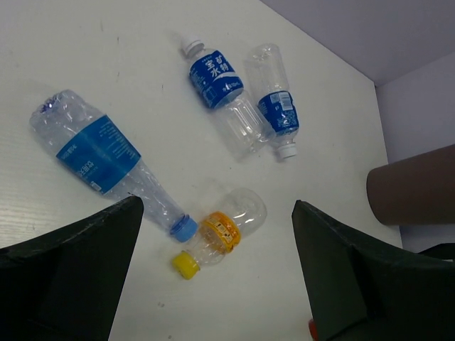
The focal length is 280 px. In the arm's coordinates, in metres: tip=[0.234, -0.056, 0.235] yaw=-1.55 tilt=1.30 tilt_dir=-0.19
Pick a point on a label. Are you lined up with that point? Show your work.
Label: pixel (100, 155)
Where the gripper would land, going straight down: (104, 239)
Gap right in the picture: about -0.030 m
Gap up in the picture: about 0.077 m
Picture right, in the arm's axes = (cos(yaw), sin(yaw)) = (cos(-1.55), sin(-1.55)) = (0.021, -1.000)
Picture up, in the arm's axes = (-sin(yaw), cos(yaw)) = (1.000, 0.021)
Move = gap right * picture right + gap up * picture up = -0.030 * (0.021, -1.000) + 0.077 * (1.000, 0.021) = (0.076, 0.032) m
Target = tip + move = (0.234, -0.056) + (0.076, 0.032) = (0.310, -0.024) m
Distance to move = sqrt(0.076^2 + 0.032^2) = 0.082 m
Lined up (within 0.02 m)? 0.082 >= 0.02, so no
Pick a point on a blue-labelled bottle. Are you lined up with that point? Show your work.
Blue-labelled bottle: pixel (267, 78)
Where the gripper would land, going straight down: (104, 239)
Gap right in the picture: about 0.236 m
Gap up in the picture: about 0.310 m
Picture right, in the arm's axes = (cos(yaw), sin(yaw)) = (cos(-1.55), sin(-1.55)) = (0.021, -1.000)
Picture up, in the arm's axes = (-sin(yaw), cos(yaw)) = (1.000, 0.021)
Move = gap right * picture right + gap up * picture up = 0.236 * (0.021, -1.000) + 0.310 * (1.000, 0.021) = (0.315, -0.229) m
Target = tip + move = (0.234, -0.056) + (0.315, -0.229) = (0.549, -0.285) m
Distance to move = sqrt(0.315^2 + (-0.229)^2) = 0.389 m
Lined up (within 0.02 m)? 0.389 >= 0.02, so no
